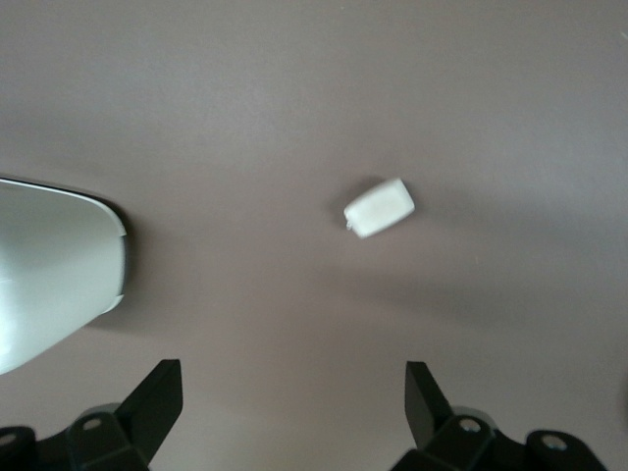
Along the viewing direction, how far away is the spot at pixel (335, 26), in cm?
35.5 cm
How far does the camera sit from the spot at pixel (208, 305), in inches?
16.9 in
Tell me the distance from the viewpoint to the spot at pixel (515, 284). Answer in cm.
40.2 cm
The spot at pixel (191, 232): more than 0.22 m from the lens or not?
Yep
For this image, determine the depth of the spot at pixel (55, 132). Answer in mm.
393 mm
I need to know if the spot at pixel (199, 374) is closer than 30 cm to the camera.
Nope
